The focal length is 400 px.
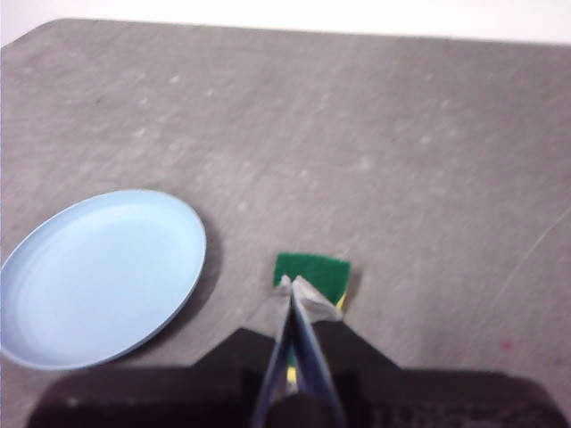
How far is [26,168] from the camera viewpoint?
54.8 centimetres

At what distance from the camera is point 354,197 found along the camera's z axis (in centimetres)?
45.6

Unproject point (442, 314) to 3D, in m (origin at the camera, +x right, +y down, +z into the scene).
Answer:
(0.130, 0.088, 0.351)

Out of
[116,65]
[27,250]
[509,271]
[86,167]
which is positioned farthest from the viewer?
[116,65]

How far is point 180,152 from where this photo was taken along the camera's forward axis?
1.784 feet

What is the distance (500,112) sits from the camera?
534 mm

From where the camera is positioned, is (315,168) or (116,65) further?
(116,65)

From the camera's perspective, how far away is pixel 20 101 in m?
0.678

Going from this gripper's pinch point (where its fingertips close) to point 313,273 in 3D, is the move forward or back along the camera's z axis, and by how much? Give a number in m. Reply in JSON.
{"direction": "forward", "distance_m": 0.215}

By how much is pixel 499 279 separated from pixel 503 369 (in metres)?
0.085

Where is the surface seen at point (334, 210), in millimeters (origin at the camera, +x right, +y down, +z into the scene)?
(46, -2, 445)

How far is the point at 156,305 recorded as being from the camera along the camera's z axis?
14.77 inches

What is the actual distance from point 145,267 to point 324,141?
0.272 metres

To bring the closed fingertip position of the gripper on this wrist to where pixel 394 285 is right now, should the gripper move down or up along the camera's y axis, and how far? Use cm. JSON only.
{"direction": "down", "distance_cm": 4.2}

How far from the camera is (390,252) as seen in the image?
40.0cm

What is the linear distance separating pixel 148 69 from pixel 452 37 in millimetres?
528

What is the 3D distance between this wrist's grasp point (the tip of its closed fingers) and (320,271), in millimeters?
219

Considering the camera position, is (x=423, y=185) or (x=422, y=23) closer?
(x=423, y=185)

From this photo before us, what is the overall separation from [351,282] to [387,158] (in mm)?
186

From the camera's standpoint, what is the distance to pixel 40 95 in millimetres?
685

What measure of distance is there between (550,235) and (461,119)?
0.667 feet

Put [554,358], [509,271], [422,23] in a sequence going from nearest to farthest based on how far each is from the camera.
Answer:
[554,358]
[509,271]
[422,23]

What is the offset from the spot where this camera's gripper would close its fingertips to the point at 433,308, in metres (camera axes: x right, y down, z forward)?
(0.124, 0.058, 0.222)

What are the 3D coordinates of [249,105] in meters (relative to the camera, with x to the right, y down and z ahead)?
(-0.065, -0.162, 0.607)

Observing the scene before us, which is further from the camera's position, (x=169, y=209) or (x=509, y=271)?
(x=169, y=209)

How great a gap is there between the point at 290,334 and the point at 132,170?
0.467 m

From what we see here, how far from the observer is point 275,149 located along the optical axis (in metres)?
0.530
